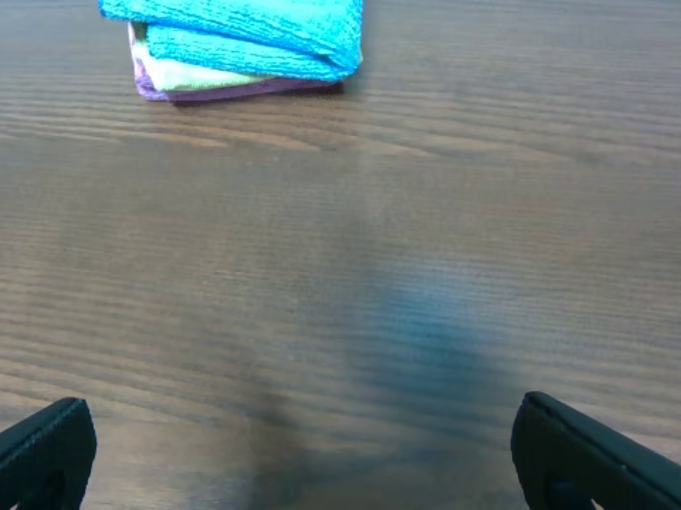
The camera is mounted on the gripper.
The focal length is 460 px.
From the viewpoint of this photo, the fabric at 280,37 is 0.28 m away.
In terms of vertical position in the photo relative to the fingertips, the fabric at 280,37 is further up.
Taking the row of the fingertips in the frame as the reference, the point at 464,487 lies below it.
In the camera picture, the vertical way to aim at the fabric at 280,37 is up.
